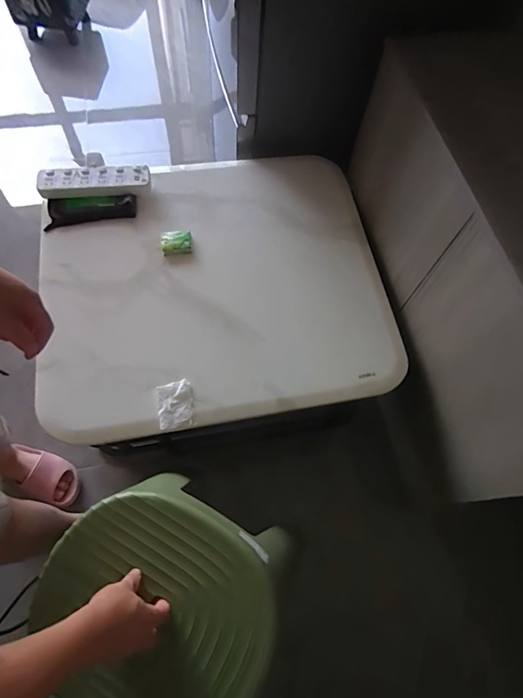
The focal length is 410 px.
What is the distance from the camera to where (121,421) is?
82.0 centimetres

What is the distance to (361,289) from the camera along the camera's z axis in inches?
38.58

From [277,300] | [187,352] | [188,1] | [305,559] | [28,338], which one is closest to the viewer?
[28,338]

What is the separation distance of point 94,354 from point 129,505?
40.4 cm

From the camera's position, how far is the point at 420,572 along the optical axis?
1.353m

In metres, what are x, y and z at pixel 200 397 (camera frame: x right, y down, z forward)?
(-0.125, 0.101, 0.847)

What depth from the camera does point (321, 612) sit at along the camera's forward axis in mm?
1360

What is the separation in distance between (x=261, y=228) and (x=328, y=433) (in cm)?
66.7

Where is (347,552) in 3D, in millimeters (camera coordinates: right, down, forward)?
(305, 720, 1453)

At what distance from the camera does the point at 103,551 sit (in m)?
0.553

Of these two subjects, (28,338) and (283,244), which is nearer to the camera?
(28,338)

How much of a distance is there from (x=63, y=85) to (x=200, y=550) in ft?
7.588

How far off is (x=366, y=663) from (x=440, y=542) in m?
0.436

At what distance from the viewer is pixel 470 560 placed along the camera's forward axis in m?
1.293

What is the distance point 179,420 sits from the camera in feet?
2.656

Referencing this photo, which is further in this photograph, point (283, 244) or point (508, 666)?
point (508, 666)

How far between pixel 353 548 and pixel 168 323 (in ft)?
3.534

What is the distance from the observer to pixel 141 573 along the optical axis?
0.542 meters

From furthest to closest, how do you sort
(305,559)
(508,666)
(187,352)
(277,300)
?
1. (305,559)
2. (508,666)
3. (277,300)
4. (187,352)

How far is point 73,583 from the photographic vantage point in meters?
0.534

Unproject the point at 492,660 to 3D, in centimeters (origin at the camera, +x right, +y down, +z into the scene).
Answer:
(64.7, 87.2, 115.0)

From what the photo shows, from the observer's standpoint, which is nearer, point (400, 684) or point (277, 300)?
point (277, 300)

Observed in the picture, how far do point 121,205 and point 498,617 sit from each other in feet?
5.050
